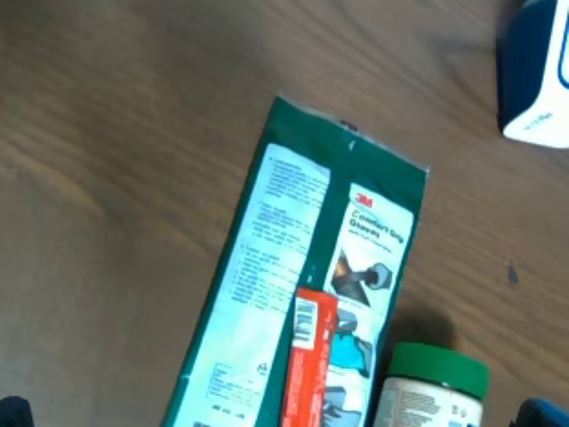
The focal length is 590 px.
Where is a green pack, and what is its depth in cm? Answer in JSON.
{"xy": [332, 194], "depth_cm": 43.5}
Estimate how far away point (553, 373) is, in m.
0.493
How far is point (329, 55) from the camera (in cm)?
47.2
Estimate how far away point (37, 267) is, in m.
0.365
